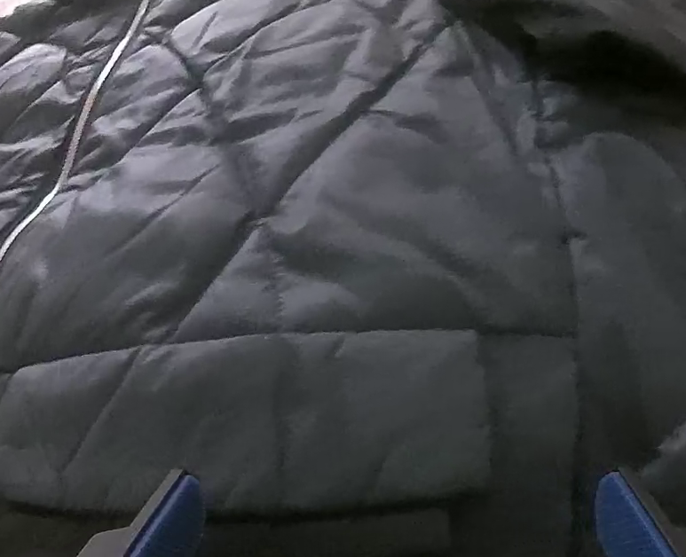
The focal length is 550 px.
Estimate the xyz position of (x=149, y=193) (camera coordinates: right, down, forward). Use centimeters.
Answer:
(-7.0, -3.1, 18.8)

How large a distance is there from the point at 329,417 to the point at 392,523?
0.029 m

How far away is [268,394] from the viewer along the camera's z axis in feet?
0.430

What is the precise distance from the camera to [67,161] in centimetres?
24.9

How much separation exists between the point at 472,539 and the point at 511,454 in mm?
22

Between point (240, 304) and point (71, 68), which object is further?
point (71, 68)

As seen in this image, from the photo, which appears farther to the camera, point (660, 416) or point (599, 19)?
point (599, 19)

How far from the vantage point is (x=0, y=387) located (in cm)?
15.5

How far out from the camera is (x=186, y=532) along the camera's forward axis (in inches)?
3.91

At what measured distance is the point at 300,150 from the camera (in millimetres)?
191

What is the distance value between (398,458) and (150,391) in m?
0.067

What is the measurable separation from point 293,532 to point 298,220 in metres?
0.091

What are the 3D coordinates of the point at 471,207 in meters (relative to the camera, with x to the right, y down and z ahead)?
(0.038, -0.022, 0.161)

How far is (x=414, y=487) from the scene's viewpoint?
11.4 centimetres

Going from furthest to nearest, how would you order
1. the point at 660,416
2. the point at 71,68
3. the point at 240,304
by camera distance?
the point at 71,68 → the point at 240,304 → the point at 660,416

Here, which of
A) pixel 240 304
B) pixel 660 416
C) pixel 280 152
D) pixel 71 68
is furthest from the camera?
pixel 71 68

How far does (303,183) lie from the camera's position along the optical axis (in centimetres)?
17.9

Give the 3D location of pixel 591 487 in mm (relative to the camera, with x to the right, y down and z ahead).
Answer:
(59, 50, 116)

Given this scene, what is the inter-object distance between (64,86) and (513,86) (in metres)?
0.257

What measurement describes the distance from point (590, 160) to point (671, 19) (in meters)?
0.088

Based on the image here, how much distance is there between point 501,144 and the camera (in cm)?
17.7

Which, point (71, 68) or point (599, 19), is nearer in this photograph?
point (599, 19)

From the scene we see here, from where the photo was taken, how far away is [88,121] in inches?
10.34
